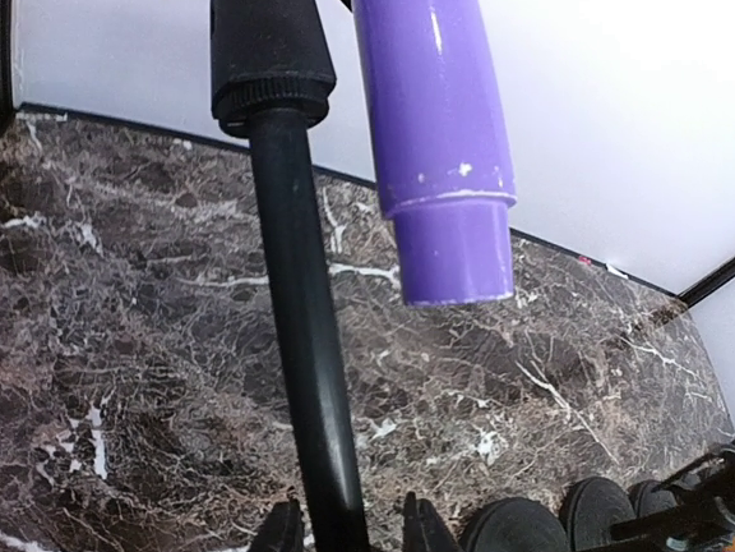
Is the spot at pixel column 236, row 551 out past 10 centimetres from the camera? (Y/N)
Y
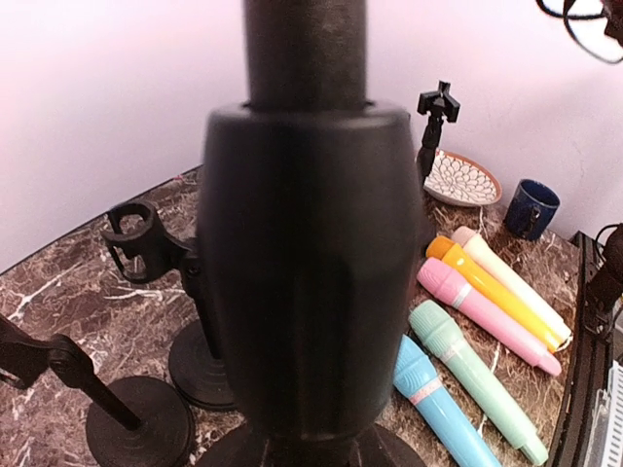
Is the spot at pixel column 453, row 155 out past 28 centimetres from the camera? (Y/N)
Y
